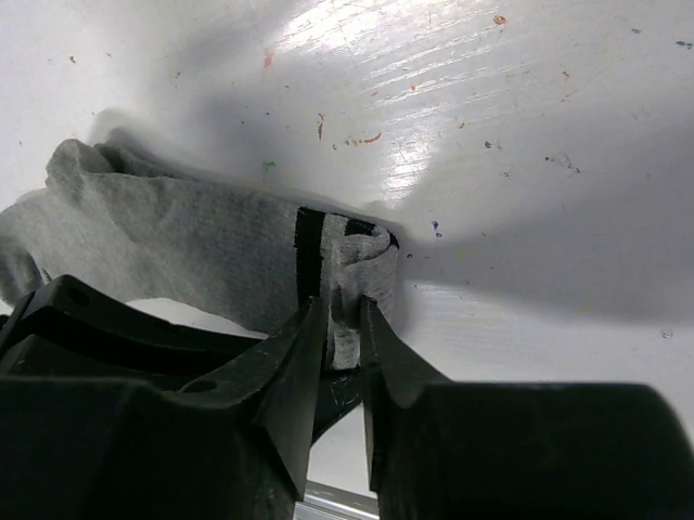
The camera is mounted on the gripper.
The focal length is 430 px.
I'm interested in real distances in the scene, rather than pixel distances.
Euclidean distance pixel x=352, y=39 to pixel x=240, y=493 ... 11.7 cm
deeper object, pixel x=352, y=39 vs pixel x=117, y=365 ... pixel x=117, y=365
pixel x=240, y=493 depth ... 6.5 cm
depth difference (pixel x=149, y=229 farther than pixel x=257, y=477) ... 13.1 cm
pixel x=499, y=289 camera range ... 14.5 cm
pixel x=121, y=47 range from camera ... 16.6 cm
